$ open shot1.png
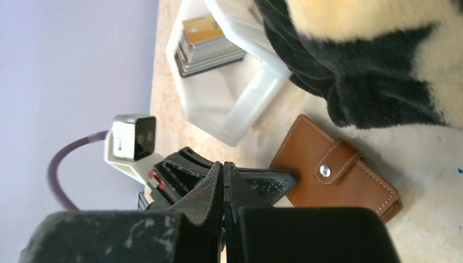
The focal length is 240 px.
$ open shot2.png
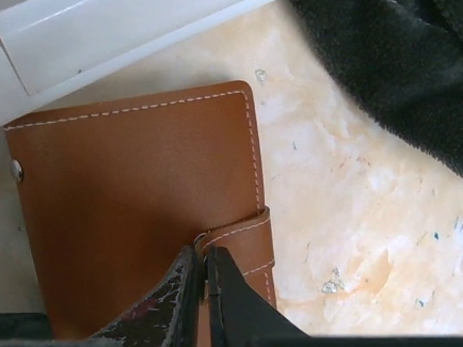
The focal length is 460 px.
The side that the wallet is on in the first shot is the right.
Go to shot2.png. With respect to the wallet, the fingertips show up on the right side of the frame.
